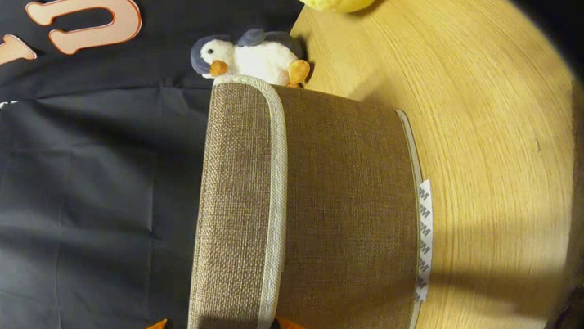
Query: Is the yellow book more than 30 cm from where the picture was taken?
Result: yellow book not visible
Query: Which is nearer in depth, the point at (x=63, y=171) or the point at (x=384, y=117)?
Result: the point at (x=384, y=117)
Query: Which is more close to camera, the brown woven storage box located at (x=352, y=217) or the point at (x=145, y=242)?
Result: the brown woven storage box located at (x=352, y=217)
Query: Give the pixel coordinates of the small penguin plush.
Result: (x=253, y=57)
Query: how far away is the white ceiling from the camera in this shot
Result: not visible
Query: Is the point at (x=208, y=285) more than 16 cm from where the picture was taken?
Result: no
